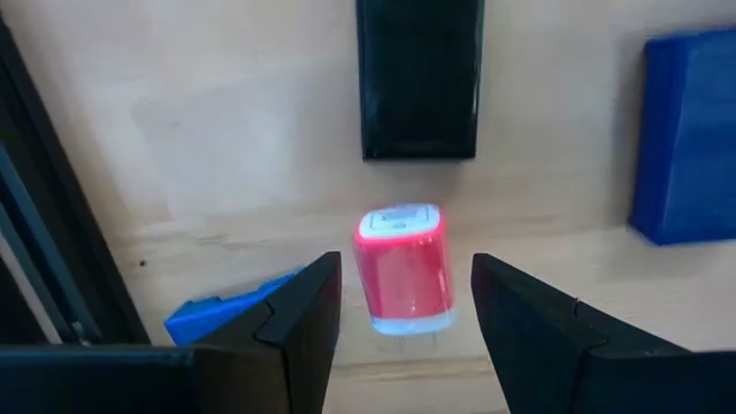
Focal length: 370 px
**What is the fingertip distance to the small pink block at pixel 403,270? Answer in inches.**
0.1 inches

